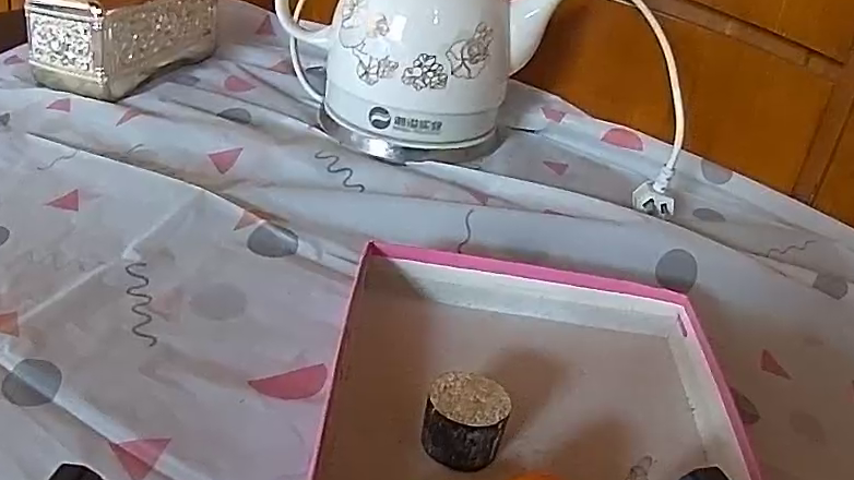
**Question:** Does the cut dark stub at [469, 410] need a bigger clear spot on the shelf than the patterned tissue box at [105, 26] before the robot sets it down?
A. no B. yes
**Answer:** A. no

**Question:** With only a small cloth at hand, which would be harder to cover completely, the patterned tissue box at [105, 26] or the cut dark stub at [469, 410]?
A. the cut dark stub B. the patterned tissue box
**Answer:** B. the patterned tissue box

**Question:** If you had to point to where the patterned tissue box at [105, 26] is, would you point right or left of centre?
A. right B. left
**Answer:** B. left

